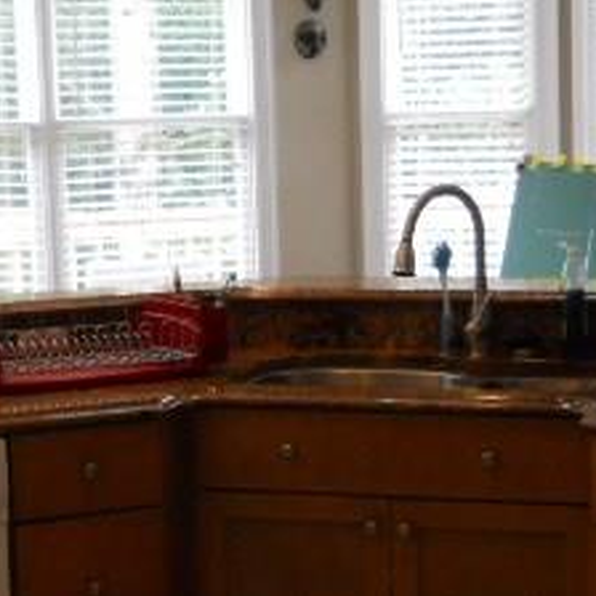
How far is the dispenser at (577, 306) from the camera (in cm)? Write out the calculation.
Opposite edges: (575, 239), (577, 358)
Actual span ≈ 25.1 cm
Apparent span = √((577 - 575)² + (358 - 239)²) = 119 px
Focal length ≈ 1820 px
Distance = focal length × actual span / apparent span = 1820 × 25.1 / 119 = 383.9 cm
